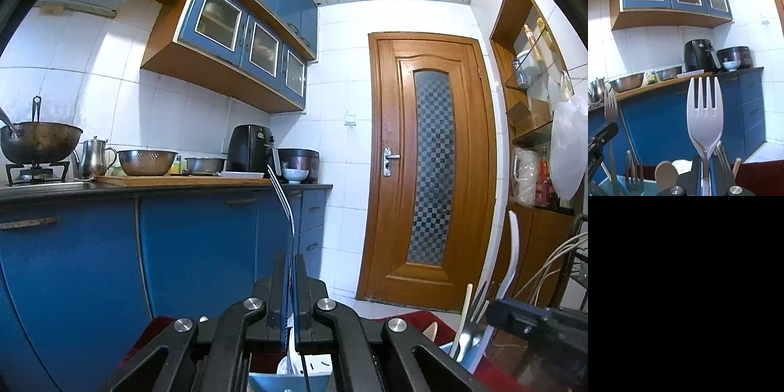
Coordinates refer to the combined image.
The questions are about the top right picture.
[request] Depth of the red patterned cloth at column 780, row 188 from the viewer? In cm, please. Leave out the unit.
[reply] 24.9
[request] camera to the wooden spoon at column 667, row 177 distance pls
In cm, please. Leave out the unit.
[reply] 15.2
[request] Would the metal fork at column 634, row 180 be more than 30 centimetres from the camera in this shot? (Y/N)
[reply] N
